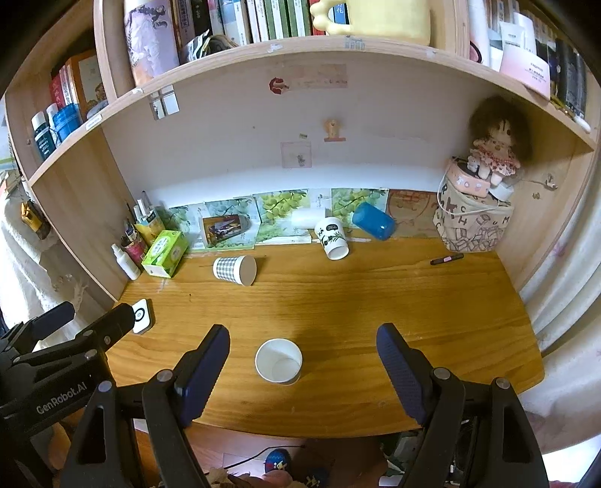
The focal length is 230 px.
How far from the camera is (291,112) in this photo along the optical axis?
434mm

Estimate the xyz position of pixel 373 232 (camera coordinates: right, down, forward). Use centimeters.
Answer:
(18.1, -8.3, 58.7)

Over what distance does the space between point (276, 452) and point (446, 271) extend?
0.98 meters

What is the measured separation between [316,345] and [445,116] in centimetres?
59.8

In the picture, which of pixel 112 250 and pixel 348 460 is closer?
pixel 112 250

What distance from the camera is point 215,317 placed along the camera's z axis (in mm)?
479

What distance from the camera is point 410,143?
1.529 feet

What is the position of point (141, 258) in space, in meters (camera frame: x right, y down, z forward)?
(-0.498, -0.019, 0.583)

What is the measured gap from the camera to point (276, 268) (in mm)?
555

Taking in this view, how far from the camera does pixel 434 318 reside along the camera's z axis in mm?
427

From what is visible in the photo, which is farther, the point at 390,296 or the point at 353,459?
the point at 353,459

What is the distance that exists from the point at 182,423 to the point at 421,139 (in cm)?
62.7

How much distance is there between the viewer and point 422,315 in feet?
1.43

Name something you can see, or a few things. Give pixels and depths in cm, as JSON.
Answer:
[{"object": "panda cup", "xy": [331, 237], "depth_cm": 52.9}, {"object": "white paper cup", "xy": [279, 360], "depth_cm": 34.7}, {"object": "checked paper cup", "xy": [235, 269], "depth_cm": 48.4}, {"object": "blue cup", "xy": [373, 220], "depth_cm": 57.1}]

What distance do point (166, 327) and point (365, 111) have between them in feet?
2.21

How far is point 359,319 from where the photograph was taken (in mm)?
449

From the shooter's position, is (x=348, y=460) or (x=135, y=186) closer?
(x=135, y=186)

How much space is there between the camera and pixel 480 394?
5.8 cm
